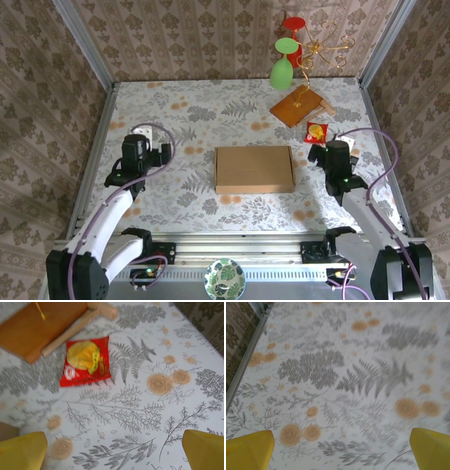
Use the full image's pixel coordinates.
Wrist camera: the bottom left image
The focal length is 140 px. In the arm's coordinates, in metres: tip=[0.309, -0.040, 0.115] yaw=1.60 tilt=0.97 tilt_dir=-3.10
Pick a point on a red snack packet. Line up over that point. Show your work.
Red snack packet: pixel (87, 361)
Spot straight below the gripper: (116, 451)
Gap right in the image ~ -0.045 m
Gap up in the image ~ 0.139 m
Image right, in the arm's axes = (cos(yaw), sin(yaw)) = (cos(1.60), sin(1.60)) = (-0.029, 1.000)
Image up, in the arm's axes = (-sin(yaw), cos(yaw)) = (-1.000, -0.029)
Move = gap right * image right + gap up * image up = -0.045 * (-0.029, 1.000) + 0.139 * (-1.000, -0.029) = (-0.138, -0.049) m
New position = tip + move = (0.309, -0.040) + (-0.138, -0.049) = (0.171, -0.089) m
Distance to move = sqrt((-0.138)**2 + (-0.049)**2) = 0.146 m
Lined up to begin with (within 0.02 m)? 0.146 >= 0.02, so no
